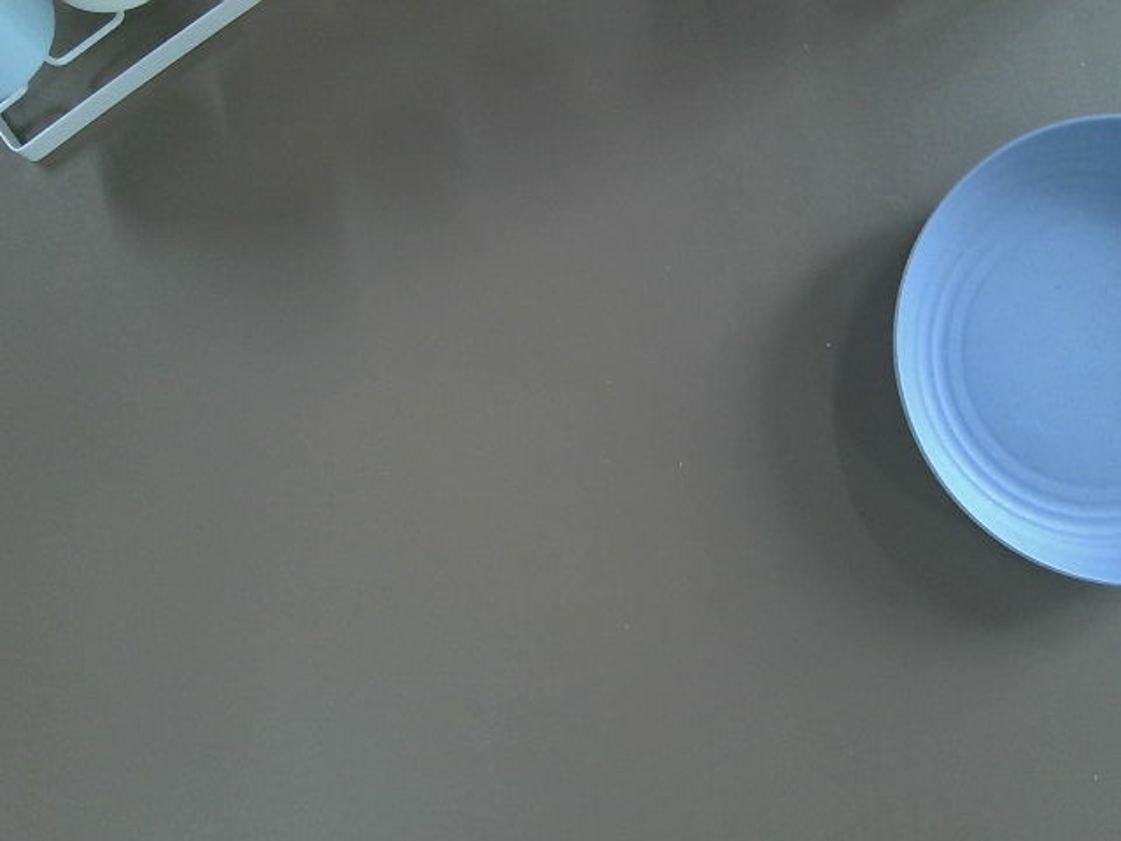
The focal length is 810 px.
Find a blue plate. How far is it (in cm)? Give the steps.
Location: (1032, 351)
Opposite edges: (1007, 144), (1007, 545)
Size in pixels = 545 - 144 = 401 px
Actual size ≈ 19.3 cm
Distance = focal length × actual size / size in pixels = 810 × 19.3 / 401 = 39.0 cm
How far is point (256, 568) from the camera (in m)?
0.404
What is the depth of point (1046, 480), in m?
0.401
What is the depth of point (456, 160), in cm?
41.5
